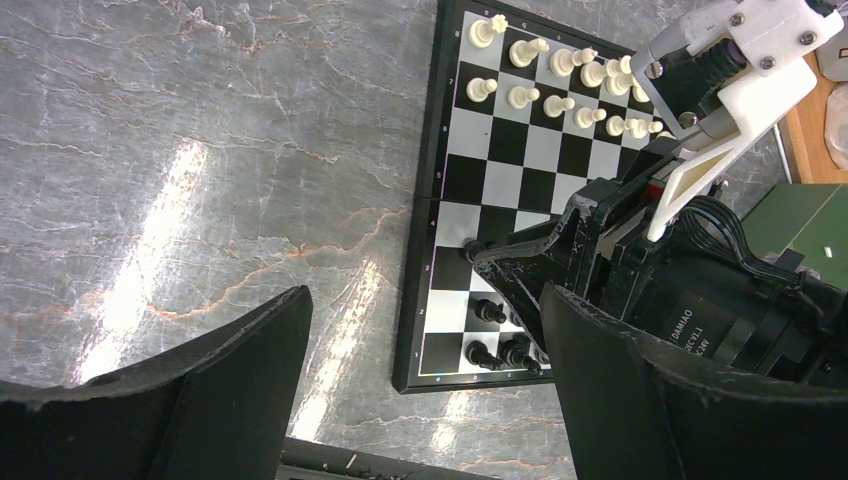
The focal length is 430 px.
tcp to the black pawn @ (478, 355) along the approach axis, how far
Give it in centimetres. Round it. Leave out the unit.

6

how far left or right do the fingers have to go to be in line with the black pawn @ (478, 355)
Give it in centimetres. Round it. Leave out the unit. Positive means right.

4

For alignment with the chessboard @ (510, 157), would you move the gripper left or right?

right

